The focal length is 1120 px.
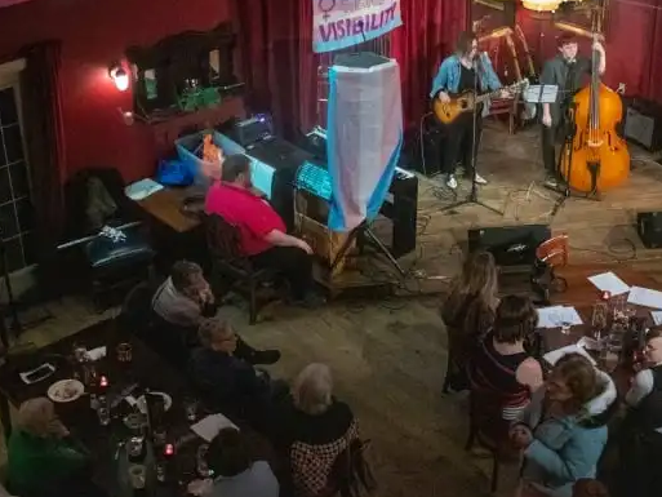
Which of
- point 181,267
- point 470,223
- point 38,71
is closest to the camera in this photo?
point 181,267

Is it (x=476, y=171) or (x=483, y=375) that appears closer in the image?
(x=483, y=375)

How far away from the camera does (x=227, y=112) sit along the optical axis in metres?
9.42

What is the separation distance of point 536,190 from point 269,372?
347cm

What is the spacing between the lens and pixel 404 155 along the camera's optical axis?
10586 millimetres

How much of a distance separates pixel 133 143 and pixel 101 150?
0.30m

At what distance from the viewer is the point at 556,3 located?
9992mm

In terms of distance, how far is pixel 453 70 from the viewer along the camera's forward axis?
9571 millimetres

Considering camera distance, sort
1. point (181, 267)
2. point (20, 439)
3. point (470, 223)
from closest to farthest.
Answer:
point (20, 439) < point (181, 267) < point (470, 223)

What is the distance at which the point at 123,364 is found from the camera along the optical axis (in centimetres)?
645

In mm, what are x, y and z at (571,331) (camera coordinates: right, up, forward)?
(1456, -501, 6778)

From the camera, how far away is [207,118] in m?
9.30

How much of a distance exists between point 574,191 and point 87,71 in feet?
14.3

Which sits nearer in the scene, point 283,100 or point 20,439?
point 20,439

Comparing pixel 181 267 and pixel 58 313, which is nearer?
pixel 181 267

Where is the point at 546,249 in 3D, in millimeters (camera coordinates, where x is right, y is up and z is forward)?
(1455, -9, 7545)

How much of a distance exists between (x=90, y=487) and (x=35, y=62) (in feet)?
11.6

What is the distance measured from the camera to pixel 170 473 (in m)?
5.66

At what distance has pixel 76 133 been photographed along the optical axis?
8.52m

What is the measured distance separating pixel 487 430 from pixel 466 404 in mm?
984

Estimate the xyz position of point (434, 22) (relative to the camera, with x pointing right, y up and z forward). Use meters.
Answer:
(0.95, 2.09, 10.34)

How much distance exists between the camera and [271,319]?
8.41m

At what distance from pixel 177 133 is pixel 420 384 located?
3.06 meters
